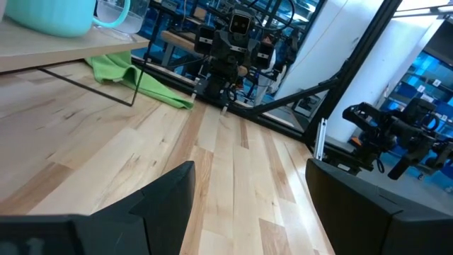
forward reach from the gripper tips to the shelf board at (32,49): 4.1 inches
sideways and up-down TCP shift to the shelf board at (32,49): left: 6.9 inches and up: 2.1 inches
